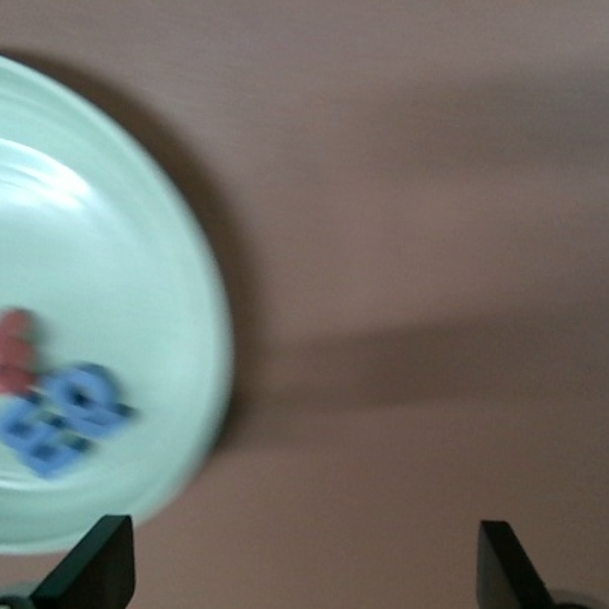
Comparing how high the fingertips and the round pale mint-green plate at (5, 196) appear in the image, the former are lower.
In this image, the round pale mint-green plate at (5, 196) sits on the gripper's left.
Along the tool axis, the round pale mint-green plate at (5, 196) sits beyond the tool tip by 6.6 cm.
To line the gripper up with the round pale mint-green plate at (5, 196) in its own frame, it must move 10.7 cm up.
